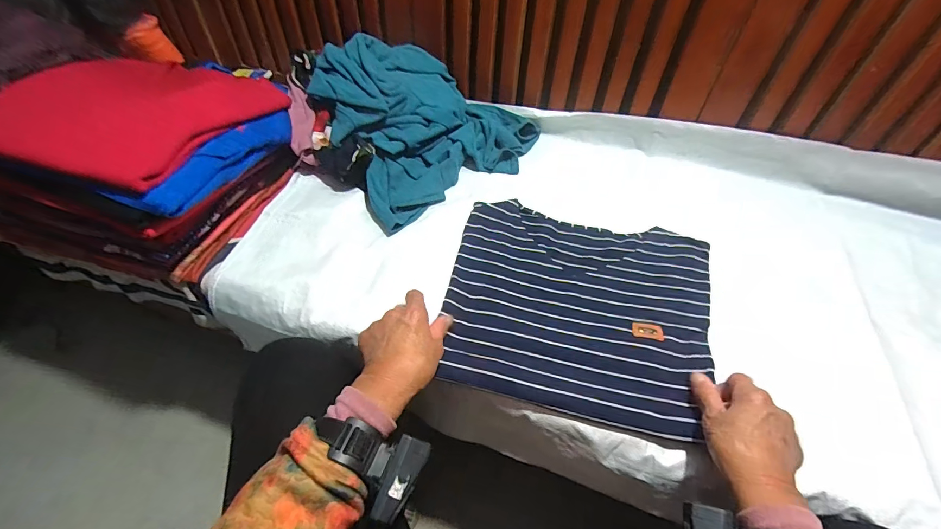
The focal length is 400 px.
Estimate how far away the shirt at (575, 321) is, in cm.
50.8
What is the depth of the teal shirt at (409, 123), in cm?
63.9
